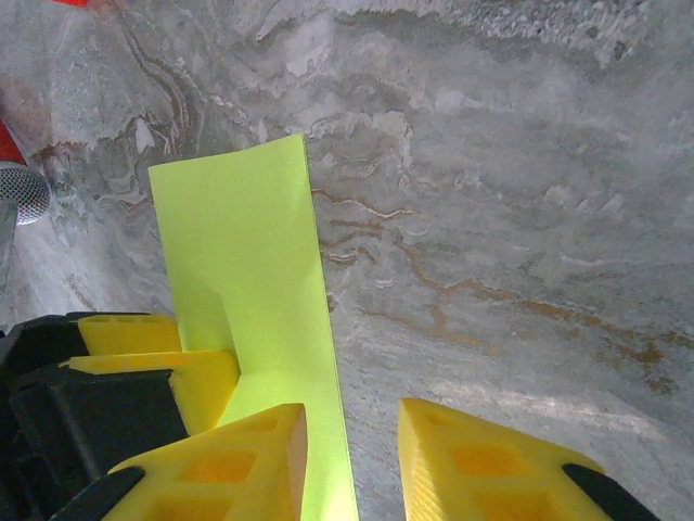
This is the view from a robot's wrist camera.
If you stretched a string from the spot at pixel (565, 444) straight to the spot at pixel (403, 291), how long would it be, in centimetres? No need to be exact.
6

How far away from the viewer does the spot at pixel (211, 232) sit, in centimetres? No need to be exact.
19

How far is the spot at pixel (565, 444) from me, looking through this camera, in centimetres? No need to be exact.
11

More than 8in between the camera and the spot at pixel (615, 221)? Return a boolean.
False

